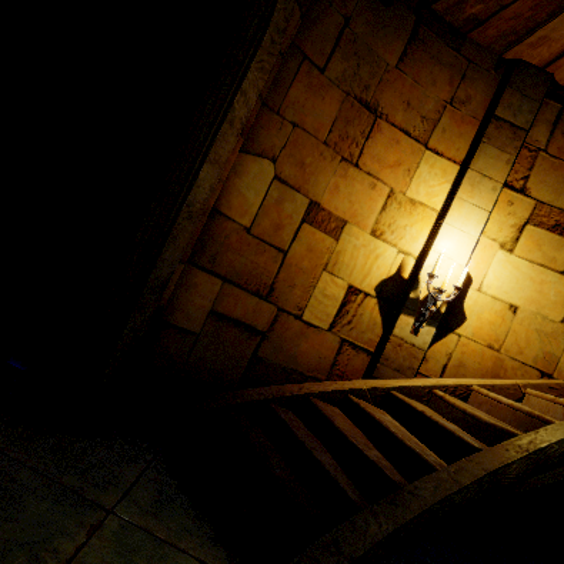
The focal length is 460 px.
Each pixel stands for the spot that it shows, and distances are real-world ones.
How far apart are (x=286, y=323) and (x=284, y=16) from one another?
3.20 m

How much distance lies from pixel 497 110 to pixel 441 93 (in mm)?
700

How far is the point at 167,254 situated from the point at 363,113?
293 cm

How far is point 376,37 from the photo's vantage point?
5.30 meters

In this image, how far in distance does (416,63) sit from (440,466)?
4.53 m

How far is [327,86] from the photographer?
5107 millimetres

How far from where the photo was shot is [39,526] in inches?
97.9

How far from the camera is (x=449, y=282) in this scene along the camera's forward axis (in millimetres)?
5701

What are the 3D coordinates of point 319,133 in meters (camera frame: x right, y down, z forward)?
(0.40, -1.68, 5.17)

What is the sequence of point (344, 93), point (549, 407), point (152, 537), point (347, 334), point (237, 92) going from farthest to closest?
point (347, 334) > point (344, 93) > point (549, 407) > point (237, 92) > point (152, 537)

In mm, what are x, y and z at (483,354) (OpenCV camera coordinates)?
(2432, 877, 5804)

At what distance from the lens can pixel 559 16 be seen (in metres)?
4.99

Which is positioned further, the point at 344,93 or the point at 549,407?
the point at 344,93

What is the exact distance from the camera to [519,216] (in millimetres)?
5894

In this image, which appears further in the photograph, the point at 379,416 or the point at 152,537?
the point at 379,416

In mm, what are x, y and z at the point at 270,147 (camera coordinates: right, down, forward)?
(-136, -1445, 4869)

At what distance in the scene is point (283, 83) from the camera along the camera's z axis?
477cm

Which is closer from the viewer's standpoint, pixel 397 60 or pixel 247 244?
pixel 247 244

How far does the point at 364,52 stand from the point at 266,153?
172 centimetres

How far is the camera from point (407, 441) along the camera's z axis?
3.92 m

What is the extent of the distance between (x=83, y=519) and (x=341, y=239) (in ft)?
12.9

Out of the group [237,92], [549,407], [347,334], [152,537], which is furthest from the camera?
[347,334]

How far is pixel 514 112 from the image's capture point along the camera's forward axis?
5788 mm
